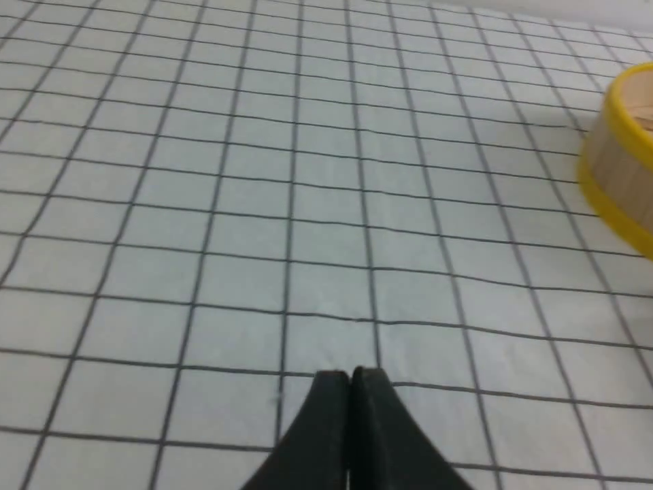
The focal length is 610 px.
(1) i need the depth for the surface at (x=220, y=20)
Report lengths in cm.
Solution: 58.9
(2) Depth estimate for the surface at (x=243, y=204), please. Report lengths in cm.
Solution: 38.4
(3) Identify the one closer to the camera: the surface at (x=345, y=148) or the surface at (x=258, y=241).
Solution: surface at (x=258, y=241)
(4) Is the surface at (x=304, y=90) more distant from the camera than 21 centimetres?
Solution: yes
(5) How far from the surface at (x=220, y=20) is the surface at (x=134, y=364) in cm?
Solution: 40.8
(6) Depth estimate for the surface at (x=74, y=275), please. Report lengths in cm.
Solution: 31.9
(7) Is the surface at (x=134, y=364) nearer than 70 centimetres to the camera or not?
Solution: yes
